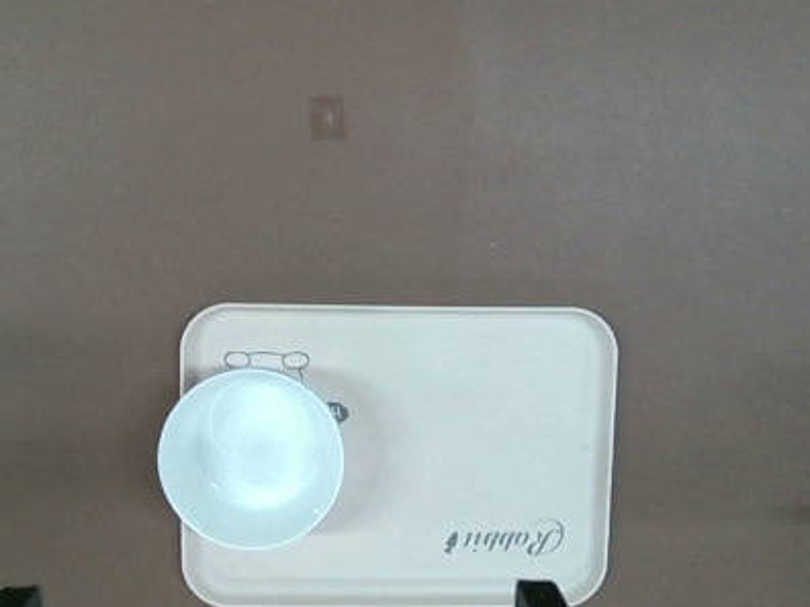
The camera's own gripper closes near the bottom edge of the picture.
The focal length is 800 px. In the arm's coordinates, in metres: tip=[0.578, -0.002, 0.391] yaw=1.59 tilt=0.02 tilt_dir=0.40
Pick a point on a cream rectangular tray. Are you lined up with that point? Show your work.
Cream rectangular tray: pixel (475, 407)
Spot straight below the gripper: (315, 328)
Error right in the picture ≈ 0.112 m
Error up in the picture ≈ -0.060 m
Picture right, in the arm's axes = (cos(yaw), sin(yaw)) = (cos(1.59), sin(1.59)) = (-0.019, 1.000)
Picture up, in the arm's axes = (-sin(yaw), cos(yaw)) = (-1.000, -0.019)
Move = error right × picture right + error up × picture up = 0.112 × (-0.019, 1.000) + (-0.060) × (-1.000, -0.019) = (0.058, 0.113) m
Goal = tip + move = (0.578, -0.002) + (0.058, 0.113) = (0.636, 0.111) m
Distance to move = √(0.058² + 0.113²) = 0.127 m
Lined up (within 0.02 m)? 0.127 ≥ 0.02, so no
